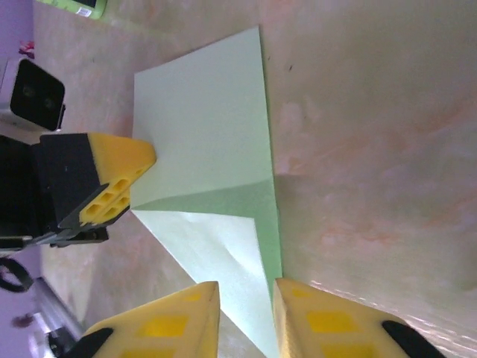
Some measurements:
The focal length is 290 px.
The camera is 129 mm above the table.
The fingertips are 63 mm off the table.
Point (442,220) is 0 mm above the table.
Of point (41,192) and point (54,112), point (41,192) is higher.
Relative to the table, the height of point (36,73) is 80 mm.
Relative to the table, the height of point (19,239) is 99 mm.
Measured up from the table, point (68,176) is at 78 mm.
